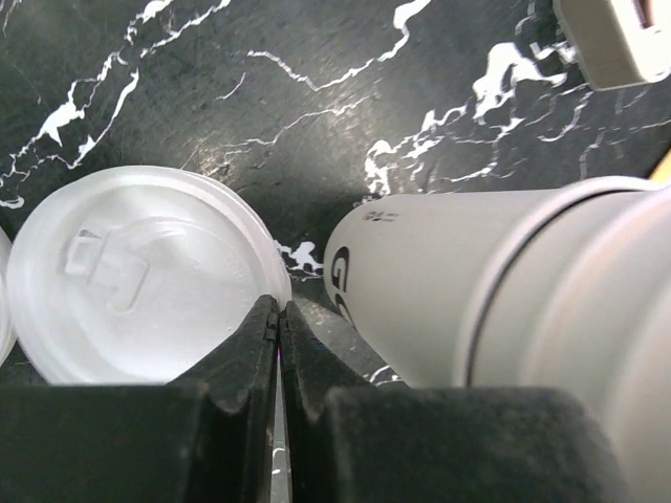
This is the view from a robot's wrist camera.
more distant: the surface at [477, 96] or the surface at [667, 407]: the surface at [477, 96]
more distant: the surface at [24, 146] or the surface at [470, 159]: the surface at [470, 159]
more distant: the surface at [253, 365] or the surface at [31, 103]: the surface at [31, 103]
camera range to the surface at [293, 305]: 135 mm
